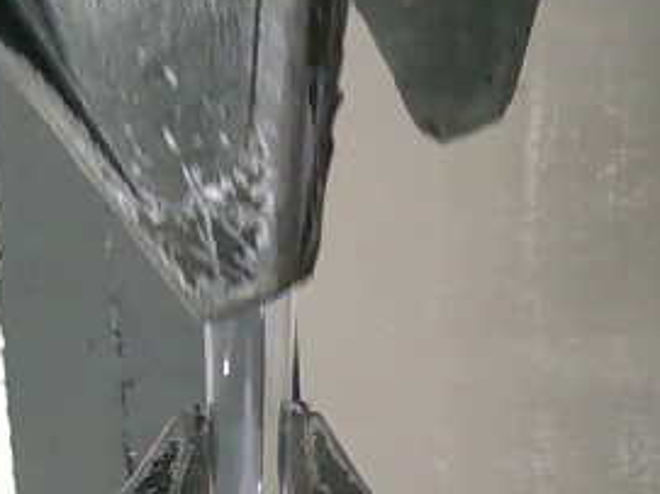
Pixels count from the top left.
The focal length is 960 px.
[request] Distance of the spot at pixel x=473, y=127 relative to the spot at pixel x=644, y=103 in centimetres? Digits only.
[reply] 10.3
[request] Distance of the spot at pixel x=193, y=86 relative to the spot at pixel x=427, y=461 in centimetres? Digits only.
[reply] 19.4
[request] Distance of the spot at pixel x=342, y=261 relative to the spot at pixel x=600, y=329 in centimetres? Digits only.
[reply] 7.3
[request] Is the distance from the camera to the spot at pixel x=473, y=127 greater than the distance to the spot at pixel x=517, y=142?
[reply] no
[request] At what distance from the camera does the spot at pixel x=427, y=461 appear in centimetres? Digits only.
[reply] 25.9
